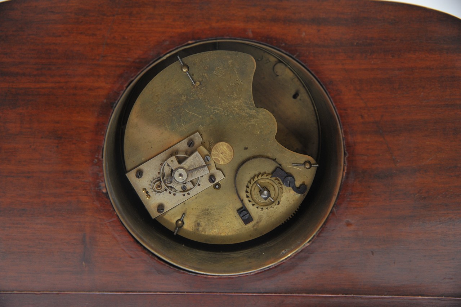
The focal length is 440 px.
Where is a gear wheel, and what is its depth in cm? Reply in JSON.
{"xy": [264, 191], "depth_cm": 16.4}
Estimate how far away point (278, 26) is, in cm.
14.6
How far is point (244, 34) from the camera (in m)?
0.147
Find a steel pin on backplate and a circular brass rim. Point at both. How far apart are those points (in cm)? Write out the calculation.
Steel pin on backplate: at (186, 70), depth ≈ 15.6 cm
Circular brass rim: at (243, 250), depth ≈ 17.2 cm
Gap across the image ≈ 7.0 cm
Depth gap = 17.2 - 15.6 = 1.6 cm
Distance = sqrt(gap across the image^2 + depth gap^2) = sqrt(7.0^2 + 1.6^2) = 7.2 cm
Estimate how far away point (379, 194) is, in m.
0.155
